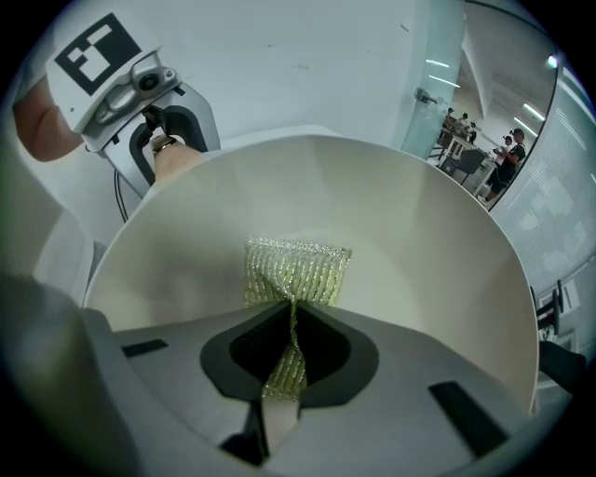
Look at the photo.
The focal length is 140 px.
The spot at (408, 143) and the spot at (267, 292): which one is nearer to the camera? -> spot at (267, 292)
Please tell me the depth of the spot at (281, 144) as seen from the camera. Answer in millimeters. Number only. -> 126
Which of the spot at (413, 146) and the spot at (255, 113) is at the front, depth-wise? -> spot at (255, 113)
Looking at this photo, what's the depth of the spot at (273, 250) in millimeters? Number only. -> 120
Along the viewing direction, how far away is the spot at (202, 149) in millimeters? Number only. -> 116
How far is the spot at (255, 113) to the spot at (273, 250) in millimeters? Number only. -> 566
